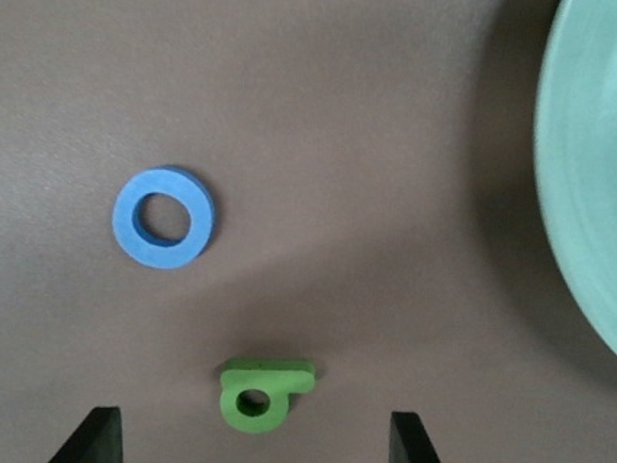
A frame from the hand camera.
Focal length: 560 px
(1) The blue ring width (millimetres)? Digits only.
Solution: 33
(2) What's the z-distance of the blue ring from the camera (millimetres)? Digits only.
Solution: 183
